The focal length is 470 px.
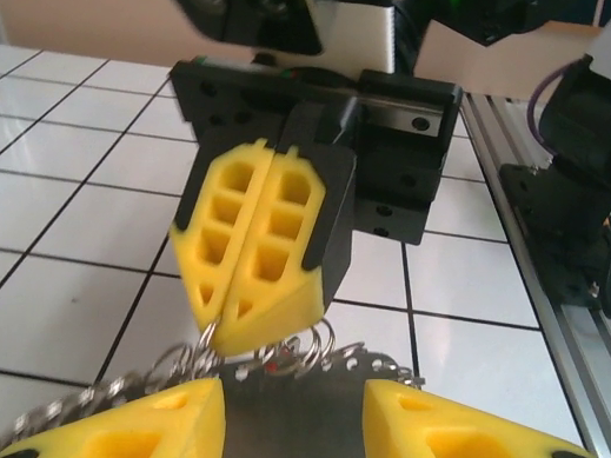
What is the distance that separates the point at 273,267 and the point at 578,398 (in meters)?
0.273

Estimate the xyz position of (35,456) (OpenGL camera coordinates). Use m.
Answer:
(-0.038, -0.032, -0.063)

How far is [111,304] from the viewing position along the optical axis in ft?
1.072

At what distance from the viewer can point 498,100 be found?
68.4 cm

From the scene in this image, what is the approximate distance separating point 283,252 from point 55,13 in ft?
2.405

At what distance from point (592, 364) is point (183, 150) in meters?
0.413

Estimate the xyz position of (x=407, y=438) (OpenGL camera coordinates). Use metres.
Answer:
(0.015, -0.031, -0.069)

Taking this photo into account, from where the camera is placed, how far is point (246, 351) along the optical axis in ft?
0.477

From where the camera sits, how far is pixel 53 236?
1.222 feet

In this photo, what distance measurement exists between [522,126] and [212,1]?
598mm

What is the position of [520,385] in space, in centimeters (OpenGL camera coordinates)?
(14.4, -10.5, -31.4)

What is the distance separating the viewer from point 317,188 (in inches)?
5.56

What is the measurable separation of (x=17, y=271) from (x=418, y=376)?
0.979ft

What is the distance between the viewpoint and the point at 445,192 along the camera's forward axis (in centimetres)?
48.7

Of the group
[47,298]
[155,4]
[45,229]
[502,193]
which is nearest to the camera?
[47,298]

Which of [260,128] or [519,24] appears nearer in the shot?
[260,128]

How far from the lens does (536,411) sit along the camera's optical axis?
301mm

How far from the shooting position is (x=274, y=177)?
0.145 metres

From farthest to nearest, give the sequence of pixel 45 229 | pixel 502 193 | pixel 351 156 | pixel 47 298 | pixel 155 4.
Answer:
pixel 155 4 → pixel 502 193 → pixel 45 229 → pixel 47 298 → pixel 351 156

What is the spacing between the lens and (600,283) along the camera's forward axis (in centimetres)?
38.4

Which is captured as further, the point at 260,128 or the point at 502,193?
the point at 502,193

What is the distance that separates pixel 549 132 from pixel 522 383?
0.677 ft

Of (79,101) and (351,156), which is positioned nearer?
(351,156)
